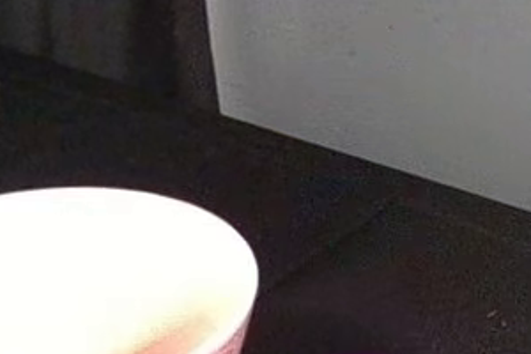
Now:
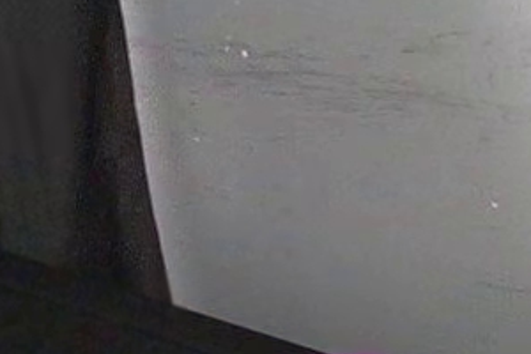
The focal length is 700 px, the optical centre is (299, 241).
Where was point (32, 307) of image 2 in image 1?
[86, 109]
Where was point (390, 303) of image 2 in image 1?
[452, 155]
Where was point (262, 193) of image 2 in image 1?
[326, 31]
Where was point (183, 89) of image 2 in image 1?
out of view
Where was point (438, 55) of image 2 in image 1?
out of view
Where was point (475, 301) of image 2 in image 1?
out of view
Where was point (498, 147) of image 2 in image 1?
out of view
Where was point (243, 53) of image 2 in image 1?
out of view
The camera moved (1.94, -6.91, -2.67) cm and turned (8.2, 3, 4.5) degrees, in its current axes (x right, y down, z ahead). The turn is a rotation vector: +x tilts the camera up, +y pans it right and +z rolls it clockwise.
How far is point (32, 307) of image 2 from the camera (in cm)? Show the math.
Match in image 1: (86, 109)
Lens distortion: small
Corrected for the turn = (86, 109) rotated by (-8.2, -3, -4.5) degrees = (43, 228)
Parallax in y = 228 - 307 = -79 px
Pixels from centre = 228 - 241 = -13 px
Depth = (focal length × move down - pixels from centre × move ahead) / parallax = (700 × (-6.91) - (-13) × (-2.67)) / (-79) = (-4837 - 34.71) / (-79) = -4871.71 / (-79) = 61.7 cm
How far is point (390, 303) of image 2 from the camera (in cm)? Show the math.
Match in image 1: (452, 155)
Lens distortion: small
Corrected for the turn = (452, 155) rotated by (-8.2, -3, -4.5) degrees = (410, 246)
Parallax in y = 246 - 303 = -57 px
Pixels from centre = 246 - 241 = 5 px
Depth = (focal length × move down - pixels from centre × move ahead) / parallax = (700 × (-6.91) - 5 × (-2.67)) / (-57) = (-4837 - (-13.35)) / (-57) = -4823.65 / (-57) = 84.6 cm
